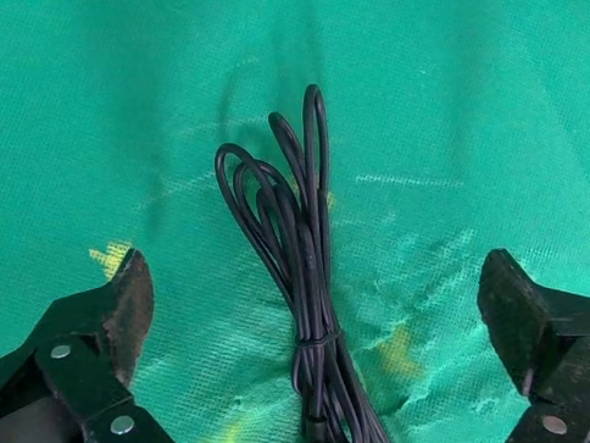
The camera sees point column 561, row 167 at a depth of 20.2 cm.
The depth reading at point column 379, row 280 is 18.1 cm.
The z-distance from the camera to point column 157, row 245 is 16.8 cm.
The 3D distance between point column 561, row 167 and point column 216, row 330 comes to 14.0 cm.
